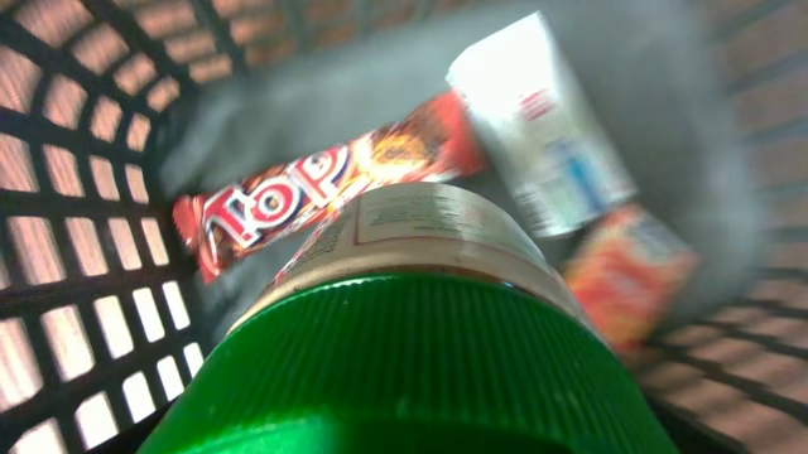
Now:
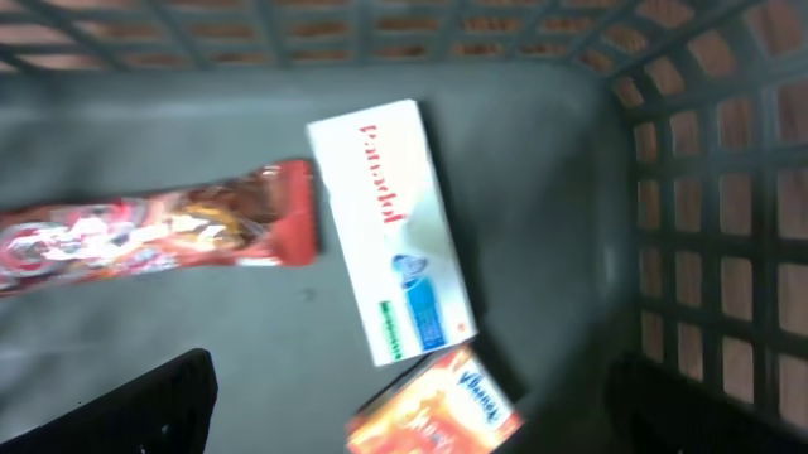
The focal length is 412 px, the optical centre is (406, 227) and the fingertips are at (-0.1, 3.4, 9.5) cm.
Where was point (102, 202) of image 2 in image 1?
[317, 153]
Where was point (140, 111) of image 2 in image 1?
[317, 85]
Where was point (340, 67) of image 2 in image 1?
[461, 15]
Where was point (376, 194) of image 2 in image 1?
[519, 101]
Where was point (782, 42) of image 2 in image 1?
out of view
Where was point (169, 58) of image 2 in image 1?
[345, 31]
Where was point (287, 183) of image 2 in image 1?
[450, 107]
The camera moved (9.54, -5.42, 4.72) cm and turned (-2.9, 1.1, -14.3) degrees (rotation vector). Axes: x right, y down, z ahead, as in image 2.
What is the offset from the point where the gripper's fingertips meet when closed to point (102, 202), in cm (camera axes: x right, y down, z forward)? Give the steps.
Match in image 1: (317, 153)
Lens distortion: small
With the camera's turn undone = (317, 153) rotated by (2.9, -1.1, 14.3) degrees = (332, 110)
Shift in x = 332 − 102 = 230 px
Pixels from centre = 332 − 406 = -74 px
Depth = (focal length × move right − pixels from centre × move ahead) ÷ shift = (412 × 9.54 − (-74) × 4.72) ÷ 230 = (3930.48 − (-349.28)) ÷ 230 = 4279.76 ÷ 230 = 18.6 cm
Right of the camera ≈ -13.9 cm
Down from the camera ≈ -1.2 cm
From the fingertips = (right, down, depth) − fingertips = (-13.9, -1.2, 18.6) − (-0.1, 3.4, 9.5) = (-13.8, -4.6, 9.1) cm
Between the fingers? no
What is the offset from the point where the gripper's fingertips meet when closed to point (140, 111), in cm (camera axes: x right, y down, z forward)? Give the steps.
Match in image 1: (317, 85)
Lens distortion: small
With the camera's turn undone = (317, 85) rotated by (2.9, -1.1, 14.3) degrees = (348, 42)
Shift in x = 348 − 140 = 208 px
Pixels from centre = 348 − 406 = -58 px
Depth = (focal length × move right − pixels from centre × move ahead) ÷ shift = (412 × 9.54 − (-58) × 4.72) ÷ 208 = (3930.48 − (-273.76)) ÷ 208 = 4204.24 ÷ 208 = 20.2 cm
Right of the camera ≈ -13.2 cm
Down from the camera ≈ -5.8 cm
From the fingertips = (right, down, depth) − fingertips = (-13.2, -5.8, 20.2) − (-0.1, 3.4, 9.5) = (-13.1, -9.2, 10.7) cm
Between the fingers? no
